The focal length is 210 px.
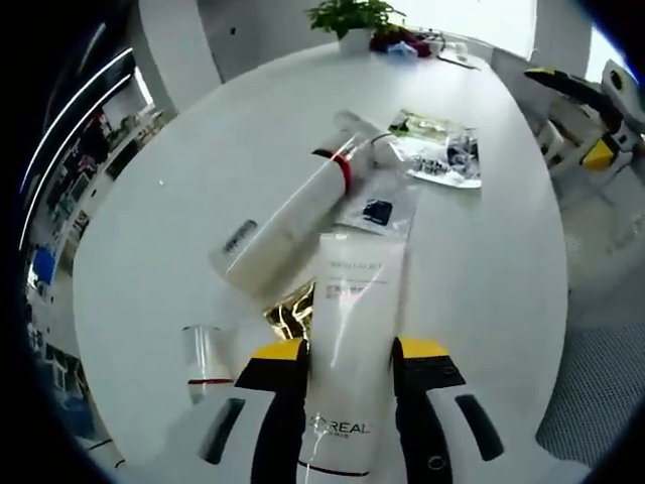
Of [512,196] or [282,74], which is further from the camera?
[282,74]

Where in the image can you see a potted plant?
(353, 20)

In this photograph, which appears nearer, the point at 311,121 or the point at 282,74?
the point at 311,121

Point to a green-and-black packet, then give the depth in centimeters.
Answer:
(438, 161), 19.6 centimeters

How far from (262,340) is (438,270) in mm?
136

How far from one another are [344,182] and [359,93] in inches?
10.85

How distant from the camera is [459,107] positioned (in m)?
0.278

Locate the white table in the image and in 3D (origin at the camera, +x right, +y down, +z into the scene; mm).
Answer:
(161,233), at (-235, -20, 201)

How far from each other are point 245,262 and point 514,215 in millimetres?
240

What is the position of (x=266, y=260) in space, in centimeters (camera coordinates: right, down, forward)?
(-5.3, 0.8, 14.1)

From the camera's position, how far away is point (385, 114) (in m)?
0.263

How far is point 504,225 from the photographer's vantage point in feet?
0.514

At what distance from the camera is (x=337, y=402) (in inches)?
3.96

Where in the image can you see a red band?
(344, 171)

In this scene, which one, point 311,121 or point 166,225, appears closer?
point 166,225

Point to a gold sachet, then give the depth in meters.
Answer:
(290,315), 0.141 meters

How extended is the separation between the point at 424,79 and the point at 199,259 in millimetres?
572

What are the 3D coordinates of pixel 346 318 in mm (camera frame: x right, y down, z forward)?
(1, 38, 113)

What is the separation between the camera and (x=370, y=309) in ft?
0.379

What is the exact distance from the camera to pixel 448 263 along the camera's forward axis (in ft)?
0.482

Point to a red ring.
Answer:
(210, 381)

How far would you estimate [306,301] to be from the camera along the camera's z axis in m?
0.145

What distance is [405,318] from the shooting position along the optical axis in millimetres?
132
